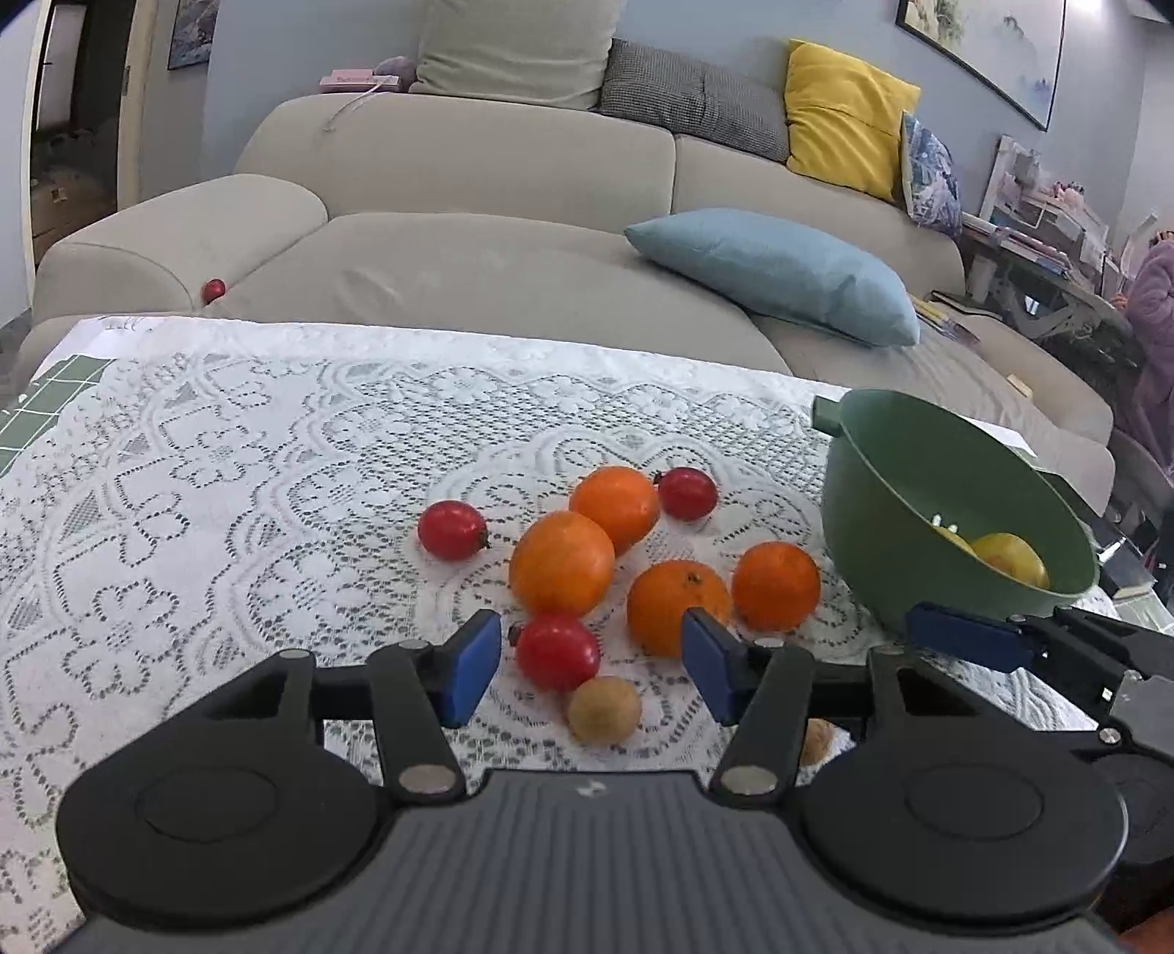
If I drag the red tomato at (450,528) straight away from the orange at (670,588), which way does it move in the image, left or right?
Left.
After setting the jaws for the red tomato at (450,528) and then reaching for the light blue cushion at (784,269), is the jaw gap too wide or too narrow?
Too narrow.
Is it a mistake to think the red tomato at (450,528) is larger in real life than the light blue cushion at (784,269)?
Yes.
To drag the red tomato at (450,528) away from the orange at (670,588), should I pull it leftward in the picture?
Yes.
